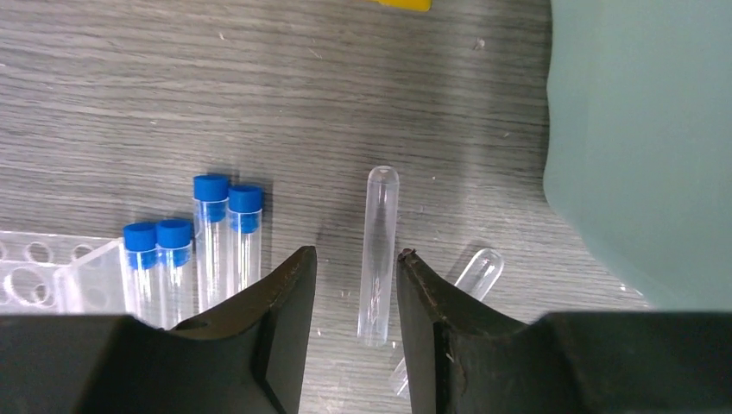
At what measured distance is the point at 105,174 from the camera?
15.0 cm

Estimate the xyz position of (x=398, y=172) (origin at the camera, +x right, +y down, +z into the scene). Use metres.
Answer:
(0.015, -0.016, 0.150)

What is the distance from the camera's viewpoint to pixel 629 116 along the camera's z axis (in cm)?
8.5

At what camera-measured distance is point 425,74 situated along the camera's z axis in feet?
0.46

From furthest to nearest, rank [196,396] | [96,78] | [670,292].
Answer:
[96,78] → [670,292] → [196,396]

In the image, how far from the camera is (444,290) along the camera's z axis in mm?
98

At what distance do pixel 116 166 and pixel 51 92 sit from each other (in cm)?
3.5

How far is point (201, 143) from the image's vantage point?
14.7 centimetres

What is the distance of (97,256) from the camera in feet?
0.47

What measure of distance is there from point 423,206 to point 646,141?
8.4 cm

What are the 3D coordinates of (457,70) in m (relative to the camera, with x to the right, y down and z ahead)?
(0.036, -0.053, 0.140)

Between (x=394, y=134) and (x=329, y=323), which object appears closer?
(x=394, y=134)

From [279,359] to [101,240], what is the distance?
119 mm

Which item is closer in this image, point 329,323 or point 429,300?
point 429,300

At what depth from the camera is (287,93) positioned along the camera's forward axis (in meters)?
0.14

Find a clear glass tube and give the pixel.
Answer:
(377,250)

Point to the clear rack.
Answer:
(43, 272)

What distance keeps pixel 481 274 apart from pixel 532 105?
0.07 meters

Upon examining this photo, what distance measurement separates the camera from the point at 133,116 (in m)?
0.14
